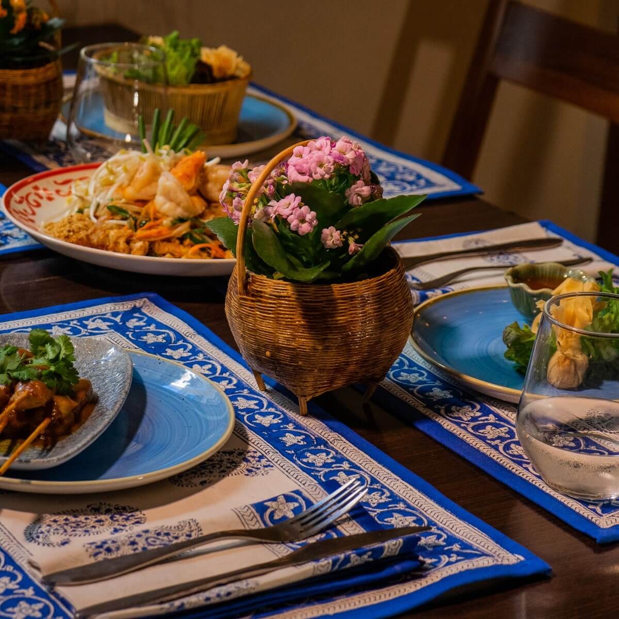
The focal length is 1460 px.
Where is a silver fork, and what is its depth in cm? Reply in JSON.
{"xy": [256, 536], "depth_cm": 85.2}
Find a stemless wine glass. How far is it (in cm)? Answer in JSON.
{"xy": [114, 98], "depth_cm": 141.7}
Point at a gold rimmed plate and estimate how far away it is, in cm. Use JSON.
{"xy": [470, 339], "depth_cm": 108.6}
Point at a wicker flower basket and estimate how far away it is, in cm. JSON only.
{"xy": [316, 322], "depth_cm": 95.9}
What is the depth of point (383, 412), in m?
1.004
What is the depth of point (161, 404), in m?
0.955
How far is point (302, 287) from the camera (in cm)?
95.6
